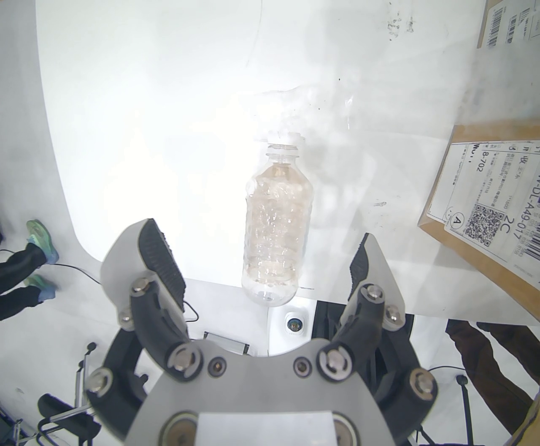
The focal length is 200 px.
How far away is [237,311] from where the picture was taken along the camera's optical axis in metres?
1.153

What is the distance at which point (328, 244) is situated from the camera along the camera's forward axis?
0.253 meters

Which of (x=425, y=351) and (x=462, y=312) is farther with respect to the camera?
(x=425, y=351)

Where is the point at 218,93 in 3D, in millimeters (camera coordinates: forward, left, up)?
(208, 46, 138)

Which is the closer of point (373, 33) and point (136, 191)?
point (373, 33)

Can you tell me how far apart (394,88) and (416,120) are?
3.9cm

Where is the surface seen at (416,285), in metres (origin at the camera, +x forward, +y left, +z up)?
(0.255, -0.201, -0.080)

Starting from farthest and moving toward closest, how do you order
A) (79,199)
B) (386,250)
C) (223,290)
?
(223,290)
(79,199)
(386,250)

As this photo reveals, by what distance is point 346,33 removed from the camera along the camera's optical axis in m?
0.173

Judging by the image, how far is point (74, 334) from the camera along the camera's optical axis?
1454 millimetres

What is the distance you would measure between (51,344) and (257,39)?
2.561 metres

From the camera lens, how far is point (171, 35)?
0.193m

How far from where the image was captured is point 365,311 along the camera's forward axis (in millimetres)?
78

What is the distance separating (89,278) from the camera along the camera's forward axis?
1228 millimetres

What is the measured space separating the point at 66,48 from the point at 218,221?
0.910 ft

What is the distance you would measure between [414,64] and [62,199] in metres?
1.515

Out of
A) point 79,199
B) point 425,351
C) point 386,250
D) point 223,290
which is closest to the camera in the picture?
point 386,250

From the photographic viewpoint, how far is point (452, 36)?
0.518 feet

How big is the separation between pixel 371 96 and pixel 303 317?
0.602 meters

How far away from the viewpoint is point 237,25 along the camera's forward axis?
0.182 m

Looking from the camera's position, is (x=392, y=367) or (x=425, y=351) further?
(x=425, y=351)

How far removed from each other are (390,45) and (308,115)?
0.094 m

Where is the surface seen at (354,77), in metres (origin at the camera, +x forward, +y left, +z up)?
(0.185, -0.088, 0.140)
